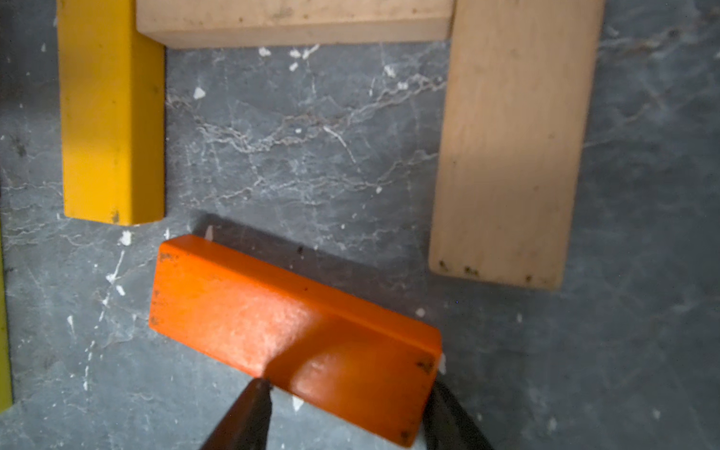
Work out how far the point at 577,283 is from the orange block at pixel 286,321. About 7.9 cm
what depth is the orange block at pixel 286,321 at About 9.0 cm
How far back from the lens is the point at 591,11? About 6.6 cm
Can you estimate how far the point at 530,142 is from the point at 656,32? About 4.1 cm
